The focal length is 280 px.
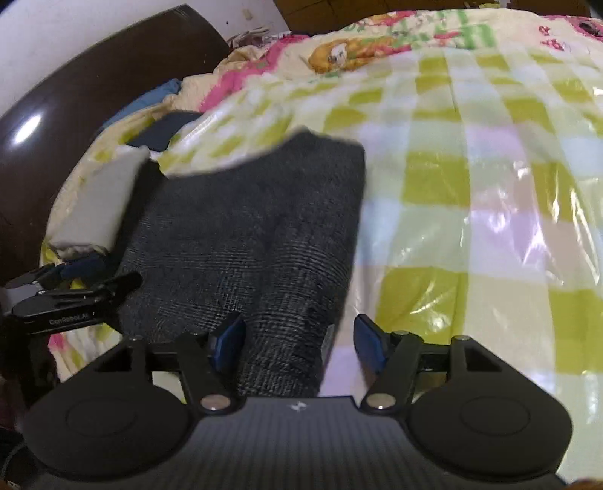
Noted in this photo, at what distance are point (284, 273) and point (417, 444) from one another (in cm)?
12.7

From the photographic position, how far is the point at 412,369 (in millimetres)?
72

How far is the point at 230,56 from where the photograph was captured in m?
1.050

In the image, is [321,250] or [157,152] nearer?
[321,250]

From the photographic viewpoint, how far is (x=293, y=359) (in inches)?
5.19

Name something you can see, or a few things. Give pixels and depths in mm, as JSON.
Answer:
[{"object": "bed", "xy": [471, 189], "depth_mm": 176}, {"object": "pants", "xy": [256, 226], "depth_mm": 213}]

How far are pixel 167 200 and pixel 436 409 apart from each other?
0.989 feet

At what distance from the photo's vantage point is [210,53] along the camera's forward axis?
3.671ft

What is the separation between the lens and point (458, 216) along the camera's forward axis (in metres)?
0.168

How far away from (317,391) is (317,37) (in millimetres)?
1164

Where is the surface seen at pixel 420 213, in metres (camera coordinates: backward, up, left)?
(-0.183, 0.031, -0.083)

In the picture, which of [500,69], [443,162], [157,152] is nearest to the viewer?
[443,162]

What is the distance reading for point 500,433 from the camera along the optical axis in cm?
3.9

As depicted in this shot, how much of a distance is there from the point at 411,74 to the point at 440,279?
0.378 m

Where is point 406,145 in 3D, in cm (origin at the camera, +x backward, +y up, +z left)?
(-23.0, 10.2, -9.5)

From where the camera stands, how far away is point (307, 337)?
0.139m

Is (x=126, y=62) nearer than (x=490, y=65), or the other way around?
(x=490, y=65)

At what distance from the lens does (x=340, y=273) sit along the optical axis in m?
0.164
